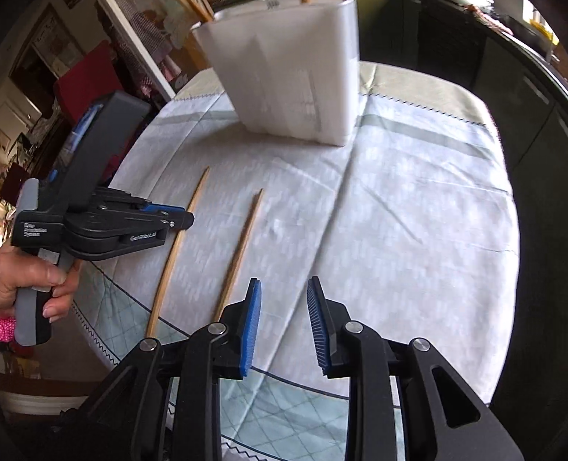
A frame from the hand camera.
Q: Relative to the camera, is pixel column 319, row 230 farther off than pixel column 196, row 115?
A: no
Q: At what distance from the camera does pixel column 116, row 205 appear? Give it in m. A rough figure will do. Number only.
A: 0.18
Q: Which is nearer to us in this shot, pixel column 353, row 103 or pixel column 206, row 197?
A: pixel column 353, row 103
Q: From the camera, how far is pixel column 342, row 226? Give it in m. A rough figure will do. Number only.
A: 0.19
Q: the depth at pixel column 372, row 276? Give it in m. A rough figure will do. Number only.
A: 0.17
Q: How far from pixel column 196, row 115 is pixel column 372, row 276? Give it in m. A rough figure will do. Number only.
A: 0.35
